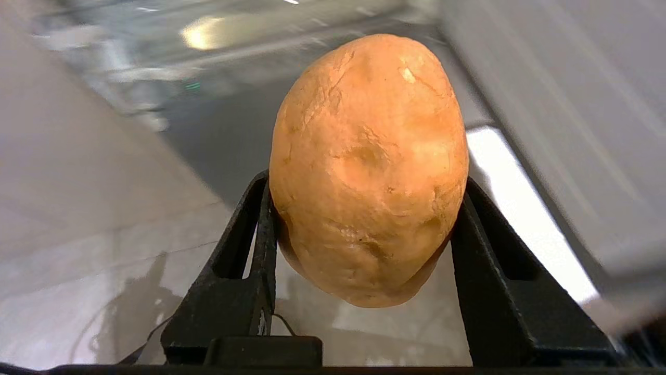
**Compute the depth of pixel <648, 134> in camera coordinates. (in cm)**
26.2 cm from the camera.

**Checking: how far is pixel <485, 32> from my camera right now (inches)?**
I'd say 15.3 in.

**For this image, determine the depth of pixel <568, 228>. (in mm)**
382 mm from the camera.

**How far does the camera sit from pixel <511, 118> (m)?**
Pixel <511, 118> sits about 0.400 m away.

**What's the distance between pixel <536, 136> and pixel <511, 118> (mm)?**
Straight line: 39 mm.

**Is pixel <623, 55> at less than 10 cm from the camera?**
No.

